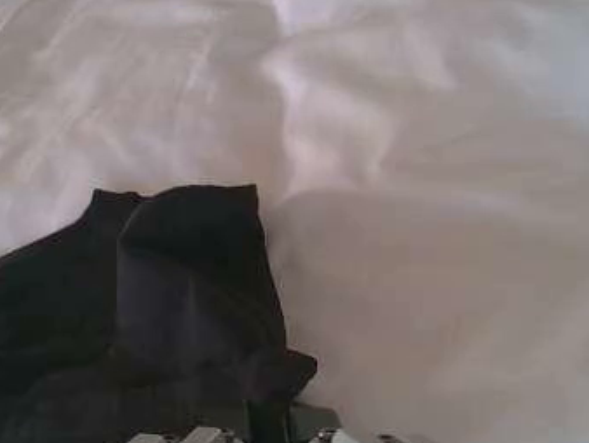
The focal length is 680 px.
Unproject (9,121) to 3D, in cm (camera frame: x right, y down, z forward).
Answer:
(-25.9, -9.1, 60.6)

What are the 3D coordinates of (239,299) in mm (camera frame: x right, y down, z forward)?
(-24, 34, 297)

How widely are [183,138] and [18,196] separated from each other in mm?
125

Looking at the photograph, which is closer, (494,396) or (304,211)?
(494,396)

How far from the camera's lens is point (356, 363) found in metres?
0.27

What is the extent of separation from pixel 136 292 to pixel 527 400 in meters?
0.17

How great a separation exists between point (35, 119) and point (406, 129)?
14.07 inches

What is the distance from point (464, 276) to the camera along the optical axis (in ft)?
0.92

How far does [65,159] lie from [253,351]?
0.28m

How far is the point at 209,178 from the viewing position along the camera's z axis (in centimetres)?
41.8

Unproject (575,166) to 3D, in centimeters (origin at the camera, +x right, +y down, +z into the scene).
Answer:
(12.3, -2.4, 31.3)

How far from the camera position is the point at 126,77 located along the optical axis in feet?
1.93

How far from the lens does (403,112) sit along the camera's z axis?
382mm

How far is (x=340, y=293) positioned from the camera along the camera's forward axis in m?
0.30

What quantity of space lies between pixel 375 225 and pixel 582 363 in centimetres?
12.6

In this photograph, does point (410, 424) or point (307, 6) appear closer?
point (410, 424)

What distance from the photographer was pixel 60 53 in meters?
0.74

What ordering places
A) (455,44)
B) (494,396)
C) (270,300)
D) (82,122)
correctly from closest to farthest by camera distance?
(494,396) → (270,300) → (455,44) → (82,122)

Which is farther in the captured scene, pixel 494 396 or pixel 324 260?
pixel 324 260

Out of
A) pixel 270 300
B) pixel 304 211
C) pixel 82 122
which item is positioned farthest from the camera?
pixel 82 122

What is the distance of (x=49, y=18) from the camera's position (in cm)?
86.8

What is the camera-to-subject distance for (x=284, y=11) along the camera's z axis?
0.58 m
